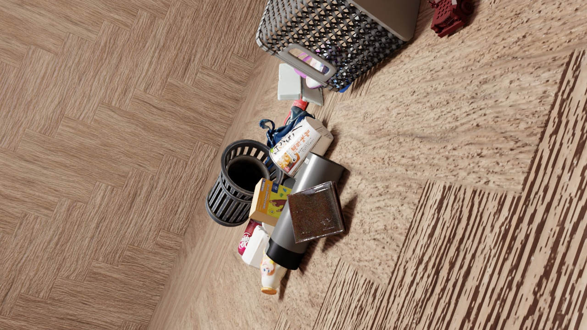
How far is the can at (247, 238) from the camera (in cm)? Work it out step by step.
Edges: (257, 221), (238, 252)
Physical size ~ 10.5 cm
Size in pixels = sqrt((257 - 238)**2 + (252 - 221)**2) = 36 px
Focal length ~ 420 px
Depth = focal length * physical size / size in pixels = 420 * 10.5 / 36 = 122.5 cm
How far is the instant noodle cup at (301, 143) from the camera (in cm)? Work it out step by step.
Edges: (279, 167), (324, 126)
Physical size ~ 14.9 cm
Size in pixels = sqrt((324 - 279)**2 + (167 - 126)**2) = 61 px
Depth = focal length * physical size / size in pixels = 420 * 14.9 / 61 = 102.6 cm
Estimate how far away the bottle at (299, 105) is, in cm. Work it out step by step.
Edges: (298, 99), (286, 124)
Physical size ~ 8.8 cm
Size in pixels = sqrt((298 - 286)**2 + (124 - 99)**2) = 28 px
Depth = focal length * physical size / size in pixels = 420 * 8.8 / 28 = 132.0 cm
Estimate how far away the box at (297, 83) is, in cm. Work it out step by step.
Edges: (277, 90), (322, 90)
Physical size ~ 13.1 cm
Size in pixels = 322 - 277 = 45 px
Depth = focal length * physical size / size in pixels = 420 * 13.1 / 45 = 122.3 cm
